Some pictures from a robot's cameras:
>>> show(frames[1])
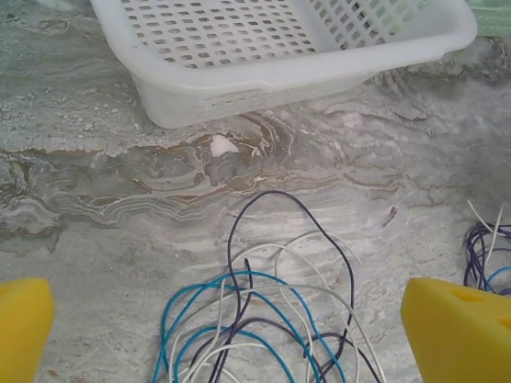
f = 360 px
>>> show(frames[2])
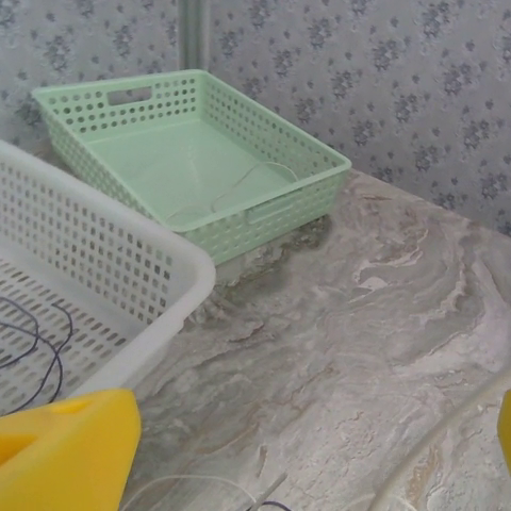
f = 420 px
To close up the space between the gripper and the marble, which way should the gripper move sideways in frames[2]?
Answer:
right
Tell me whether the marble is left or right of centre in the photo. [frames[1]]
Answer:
left
